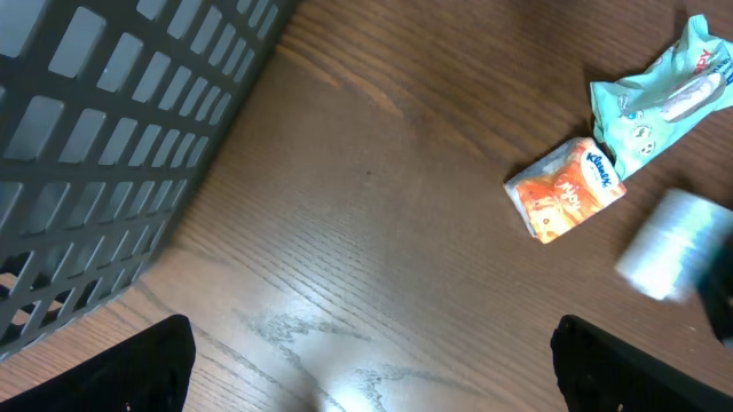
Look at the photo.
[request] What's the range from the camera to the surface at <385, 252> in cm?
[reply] 31.5
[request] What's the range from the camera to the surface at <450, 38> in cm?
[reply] 30.8
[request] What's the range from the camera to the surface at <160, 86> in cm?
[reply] 19.2
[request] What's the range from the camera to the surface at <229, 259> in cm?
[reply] 32.4
